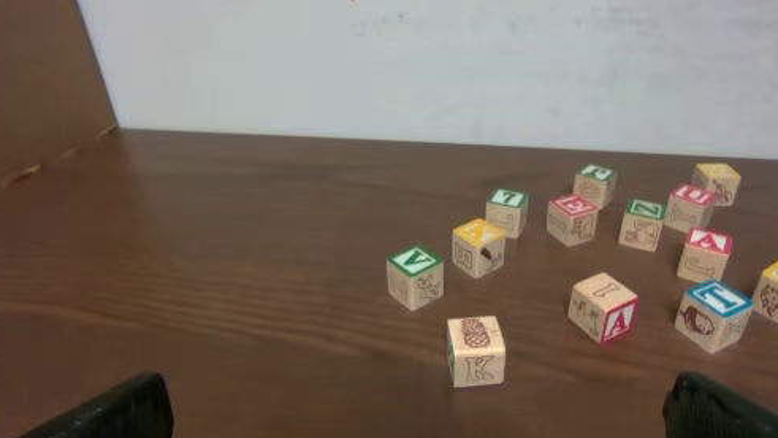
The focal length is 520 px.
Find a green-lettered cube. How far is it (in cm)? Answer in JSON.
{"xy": [415, 275], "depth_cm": 35.7}
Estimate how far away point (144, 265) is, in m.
0.427
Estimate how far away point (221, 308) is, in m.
0.379
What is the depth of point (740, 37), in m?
0.517
